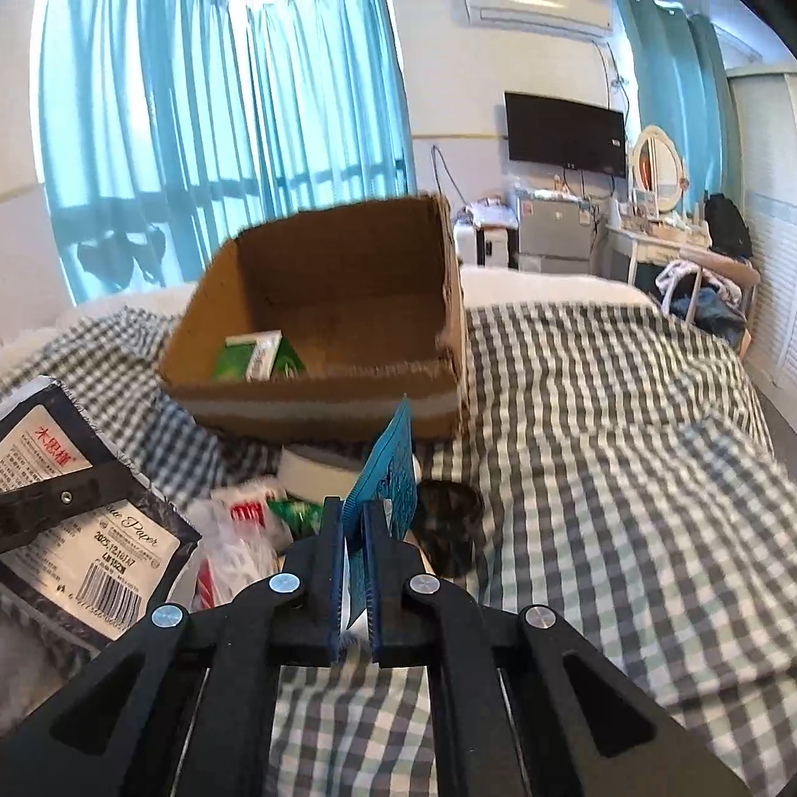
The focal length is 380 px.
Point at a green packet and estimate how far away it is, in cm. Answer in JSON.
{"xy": [262, 355], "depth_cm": 38.1}
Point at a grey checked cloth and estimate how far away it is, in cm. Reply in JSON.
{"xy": [644, 510], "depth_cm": 17.9}
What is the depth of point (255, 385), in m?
0.291
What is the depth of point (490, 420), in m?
0.349
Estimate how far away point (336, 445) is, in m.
0.364
